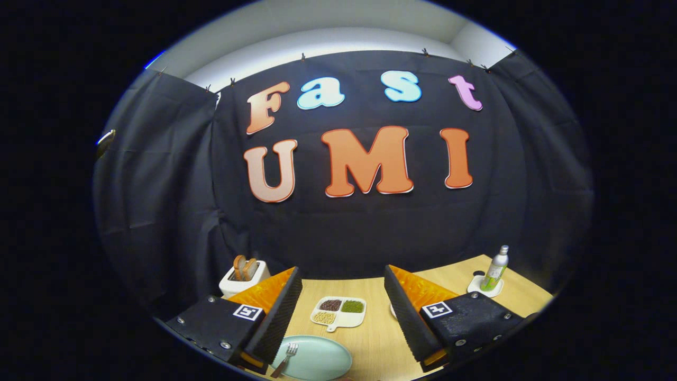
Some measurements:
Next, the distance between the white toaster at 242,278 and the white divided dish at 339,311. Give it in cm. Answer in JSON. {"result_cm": 32.0}
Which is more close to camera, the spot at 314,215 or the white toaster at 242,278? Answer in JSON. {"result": "white toaster at 242,278"}
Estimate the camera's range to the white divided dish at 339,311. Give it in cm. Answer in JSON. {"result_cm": 42.6}
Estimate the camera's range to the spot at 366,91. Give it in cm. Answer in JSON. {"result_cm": 66.4}
